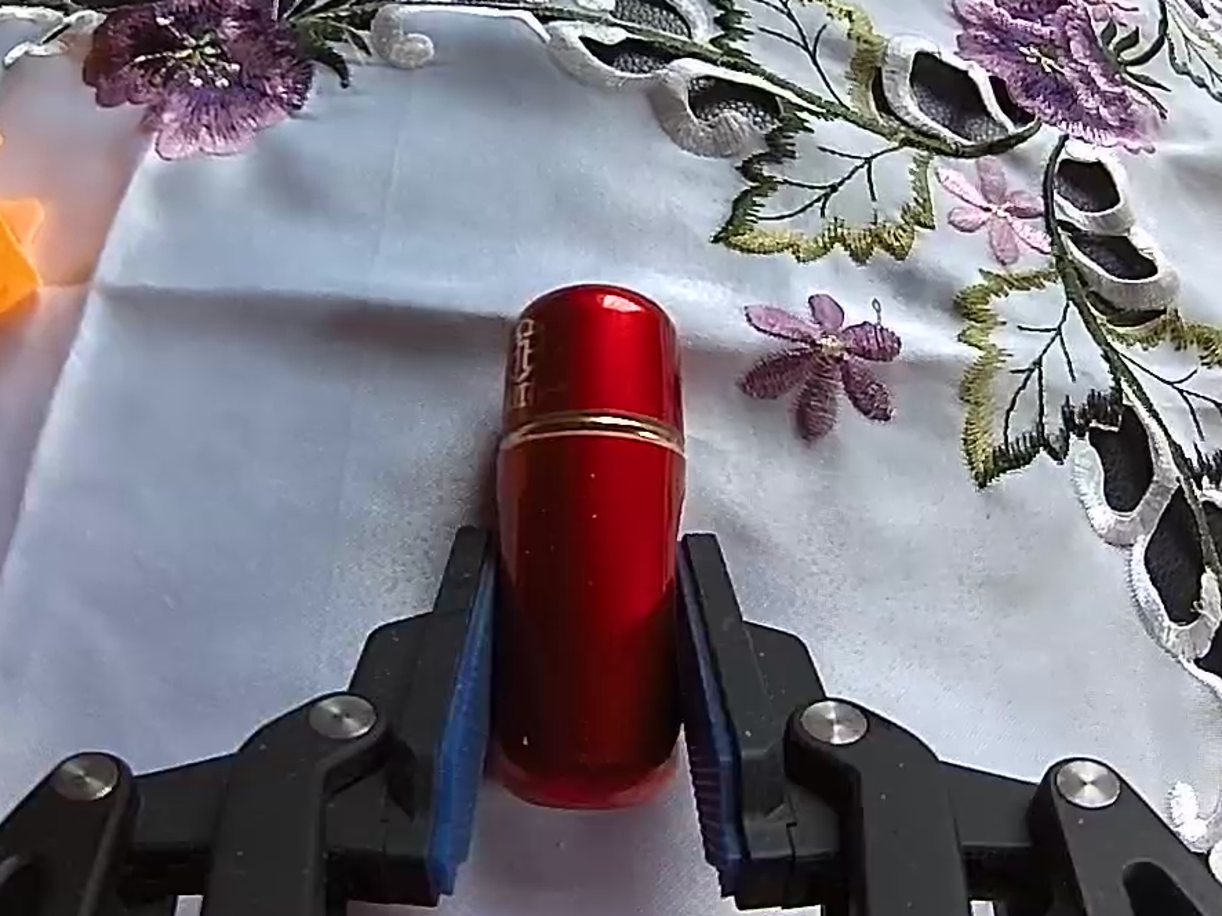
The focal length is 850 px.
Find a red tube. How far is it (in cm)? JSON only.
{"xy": [591, 465], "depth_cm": 10.7}
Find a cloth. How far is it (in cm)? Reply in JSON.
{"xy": [728, 66], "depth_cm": 17.6}
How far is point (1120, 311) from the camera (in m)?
0.15
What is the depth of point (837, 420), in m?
0.14
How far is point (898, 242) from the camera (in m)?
0.16
